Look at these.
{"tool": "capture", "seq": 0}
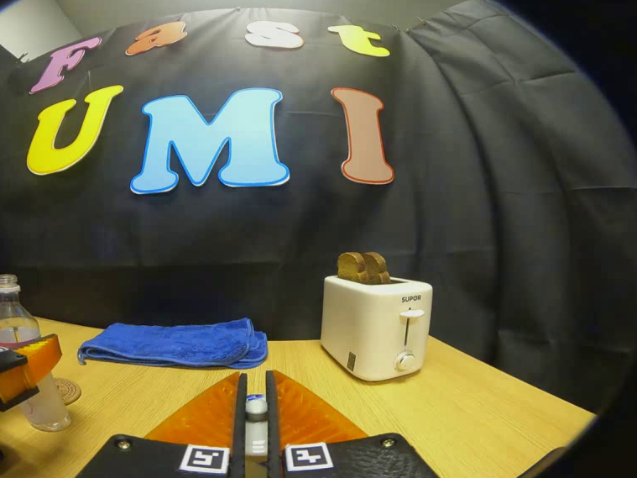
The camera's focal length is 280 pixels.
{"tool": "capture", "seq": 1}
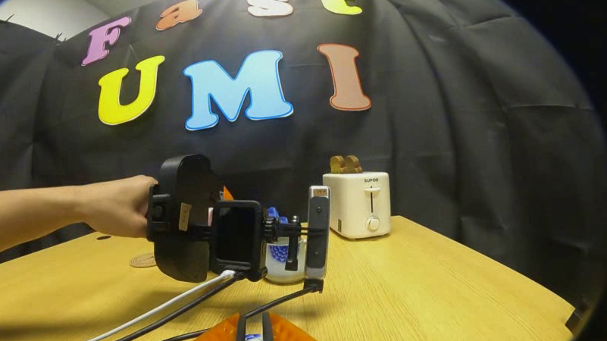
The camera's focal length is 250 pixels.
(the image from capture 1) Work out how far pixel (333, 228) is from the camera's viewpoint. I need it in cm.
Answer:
60.3
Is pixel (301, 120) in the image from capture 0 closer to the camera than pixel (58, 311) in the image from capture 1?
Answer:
no
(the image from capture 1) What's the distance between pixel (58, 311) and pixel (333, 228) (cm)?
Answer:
61.6
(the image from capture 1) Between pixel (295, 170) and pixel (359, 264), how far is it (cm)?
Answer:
41.8
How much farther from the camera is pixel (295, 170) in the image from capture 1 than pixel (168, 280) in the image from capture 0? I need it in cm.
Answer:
25.7
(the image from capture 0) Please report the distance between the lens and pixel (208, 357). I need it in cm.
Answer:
37.3
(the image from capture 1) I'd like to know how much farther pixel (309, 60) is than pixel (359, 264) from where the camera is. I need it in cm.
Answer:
38.2
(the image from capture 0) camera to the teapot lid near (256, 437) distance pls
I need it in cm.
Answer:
7.3
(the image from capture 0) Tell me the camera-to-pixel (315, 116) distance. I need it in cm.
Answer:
59.1
